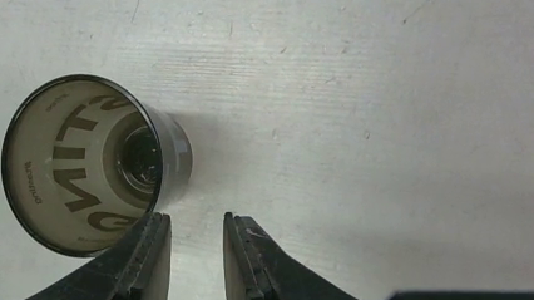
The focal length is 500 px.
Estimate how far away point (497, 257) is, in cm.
26.7
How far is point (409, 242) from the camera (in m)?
0.280
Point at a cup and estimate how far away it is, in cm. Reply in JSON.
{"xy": [93, 156], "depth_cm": 31.7}
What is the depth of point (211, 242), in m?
0.314
